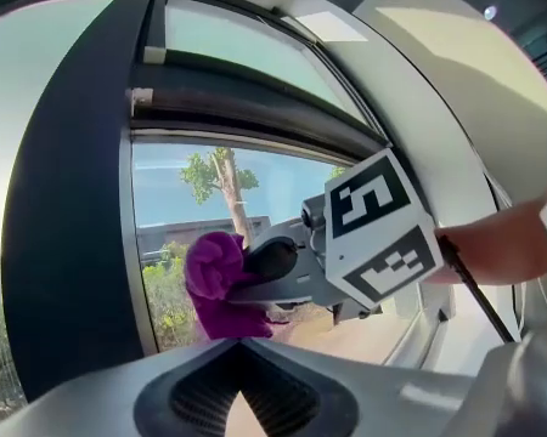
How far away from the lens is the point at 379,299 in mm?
117

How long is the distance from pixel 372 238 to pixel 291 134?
1.230ft

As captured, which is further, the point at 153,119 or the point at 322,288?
the point at 153,119

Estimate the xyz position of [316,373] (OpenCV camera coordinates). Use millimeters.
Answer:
(21, 62, 60)

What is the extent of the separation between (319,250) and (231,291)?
93 millimetres

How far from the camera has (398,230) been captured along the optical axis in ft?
0.29

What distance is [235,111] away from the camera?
31.6 centimetres

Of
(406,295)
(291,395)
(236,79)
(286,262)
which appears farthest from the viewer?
(406,295)

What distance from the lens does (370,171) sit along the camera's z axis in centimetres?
12.3

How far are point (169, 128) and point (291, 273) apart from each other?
0.28 m

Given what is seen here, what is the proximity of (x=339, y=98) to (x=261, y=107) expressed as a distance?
678 mm

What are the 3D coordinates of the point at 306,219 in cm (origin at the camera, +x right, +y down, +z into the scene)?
(3.0, 0.0, 16.7)

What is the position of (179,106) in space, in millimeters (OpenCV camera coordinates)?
(-141, -187, 253)

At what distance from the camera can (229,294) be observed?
16.7 cm

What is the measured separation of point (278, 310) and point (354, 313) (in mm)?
67

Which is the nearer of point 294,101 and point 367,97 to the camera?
point 294,101

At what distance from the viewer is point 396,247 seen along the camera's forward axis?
0.09 meters

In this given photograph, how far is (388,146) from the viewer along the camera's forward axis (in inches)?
27.37

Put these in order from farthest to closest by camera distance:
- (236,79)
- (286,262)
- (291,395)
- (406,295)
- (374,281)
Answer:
(406,295) > (236,79) > (286,262) > (374,281) > (291,395)

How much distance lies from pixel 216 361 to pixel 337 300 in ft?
0.30

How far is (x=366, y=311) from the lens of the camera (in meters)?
0.13

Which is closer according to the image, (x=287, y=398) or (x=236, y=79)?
(x=287, y=398)

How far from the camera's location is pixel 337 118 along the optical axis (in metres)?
0.47
